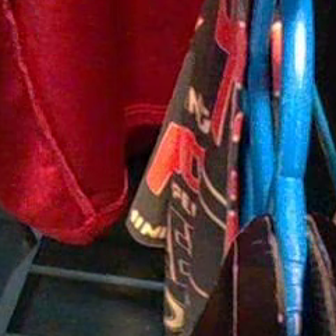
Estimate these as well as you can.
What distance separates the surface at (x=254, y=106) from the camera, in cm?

approx. 12.8 centimeters

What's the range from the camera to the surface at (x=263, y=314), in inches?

approx. 2.9 inches

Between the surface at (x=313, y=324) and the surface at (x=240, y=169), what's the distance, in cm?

approx. 7.0 centimeters

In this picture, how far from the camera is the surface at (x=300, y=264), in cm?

approx. 8.4 centimeters

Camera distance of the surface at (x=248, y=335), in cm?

approx. 7.1 centimeters

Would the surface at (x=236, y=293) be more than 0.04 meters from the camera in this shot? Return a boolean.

true

